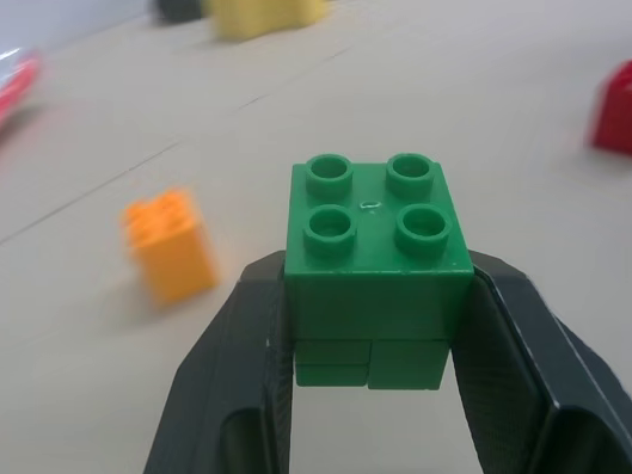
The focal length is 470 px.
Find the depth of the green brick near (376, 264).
Approx. 7.5 centimetres

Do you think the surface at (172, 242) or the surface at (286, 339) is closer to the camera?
The surface at (286, 339)

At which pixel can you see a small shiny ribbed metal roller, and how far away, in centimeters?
No small shiny ribbed metal roller in view, so I can't say.

